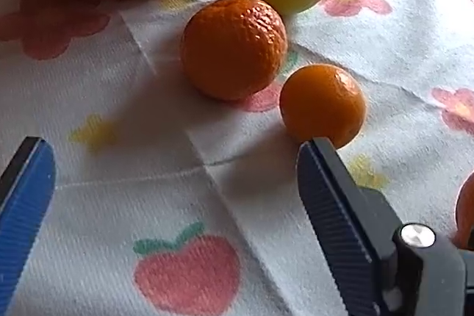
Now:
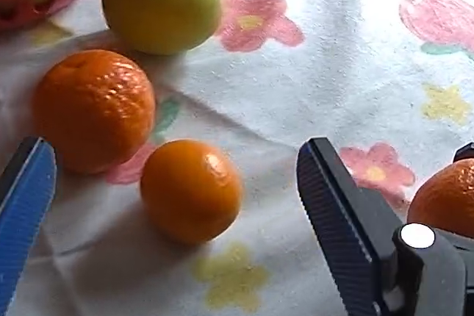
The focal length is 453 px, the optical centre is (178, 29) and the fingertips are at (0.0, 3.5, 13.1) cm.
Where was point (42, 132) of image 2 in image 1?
[188, 67]
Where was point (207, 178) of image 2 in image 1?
[339, 92]
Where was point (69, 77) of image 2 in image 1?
[220, 12]
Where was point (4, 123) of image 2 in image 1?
[147, 66]
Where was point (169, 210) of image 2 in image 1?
[307, 121]
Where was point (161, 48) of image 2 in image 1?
[280, 7]
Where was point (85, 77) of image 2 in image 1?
[236, 10]
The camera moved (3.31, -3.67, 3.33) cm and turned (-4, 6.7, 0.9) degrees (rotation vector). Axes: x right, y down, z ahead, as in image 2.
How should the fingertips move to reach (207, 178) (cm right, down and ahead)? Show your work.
Match in image 1: (339, 92)
Lens distortion: small
Corrected for the turn = (339, 92) rotated by (4, -6.7, -0.9) degrees = (281, 56)
Shift in y = 56 − 178 = -122 px
Pixels from centre = 56 − 29 = 27 px
Depth = (focal length × move down − pixels from centre × move ahead) ÷ shift = (453 × (-3.67) − 27 × 3.33) ÷ (-122) = (-1662.51 − 89.91) ÷ (-122) = -1752.42 ÷ (-122) = 14.4 cm
Right of the camera ≈ 1.0 cm
Down from the camera ≈ 4.9 cm
From the fingertips = (right, down, depth) − fingertips = (1.0, 4.9, 14.4) − (0.0, 3.5, 13.1) = (1.0, 1.4, 1.3) cm
Between the fingers? maybe
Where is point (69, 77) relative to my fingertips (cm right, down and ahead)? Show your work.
Match in image 1: (220, 12)
Lens distortion: small
Corrected for the turn = (220, 12) rotated by (4, -6.7, -0.9) degrees = (166, -20)
Shift in x = 166 − 69 = 97 px
Pixels from centre = 166 − 178 = -12 px
Depth = (focal length × move right − pixels from centre × move ahead) ÷ shift = (453 × 3.31 − (-12) × 3.33) ÷ 97 = (1499.43 − (-39.96)) ÷ 97 = 1539.39 ÷ 97 = 15.9 cm
Right of the camera = (x − centre x) × depth ÷ focal length = (69 − 178) × 15.9 ÷ 453 = -3.8 cm
Down from the camera = (y − centre y) × depth ÷ focal length = (77 − 29) × 15.9 ÷ 453 = 1.7 cm
From the fingertips = (right, down, depth) − fingertips = (-3.8, 1.7, 15.9) − (0.0, 3.5, 13.1) = (-3.8, -1.8, 2.8) cm
Between the fingers? no
